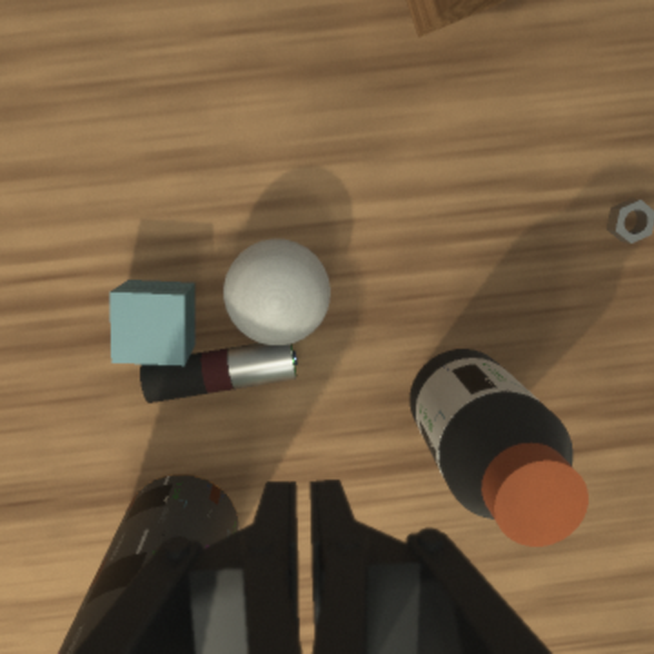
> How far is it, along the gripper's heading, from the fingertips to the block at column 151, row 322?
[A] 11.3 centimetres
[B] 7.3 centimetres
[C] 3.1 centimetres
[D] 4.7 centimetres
A
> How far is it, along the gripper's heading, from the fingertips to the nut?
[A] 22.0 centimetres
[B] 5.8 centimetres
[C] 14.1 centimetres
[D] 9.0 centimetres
C
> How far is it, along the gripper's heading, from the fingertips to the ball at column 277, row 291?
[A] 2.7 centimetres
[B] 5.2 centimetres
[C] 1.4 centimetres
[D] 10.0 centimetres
D
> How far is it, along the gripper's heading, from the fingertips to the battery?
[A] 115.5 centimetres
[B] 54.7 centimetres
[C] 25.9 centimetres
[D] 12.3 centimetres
D
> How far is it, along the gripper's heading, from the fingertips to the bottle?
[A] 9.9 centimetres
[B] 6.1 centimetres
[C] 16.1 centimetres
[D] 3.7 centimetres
B
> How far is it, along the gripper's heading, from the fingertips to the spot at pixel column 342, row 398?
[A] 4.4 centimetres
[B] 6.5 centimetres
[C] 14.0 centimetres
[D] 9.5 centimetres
C
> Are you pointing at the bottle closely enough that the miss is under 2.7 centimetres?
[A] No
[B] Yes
A
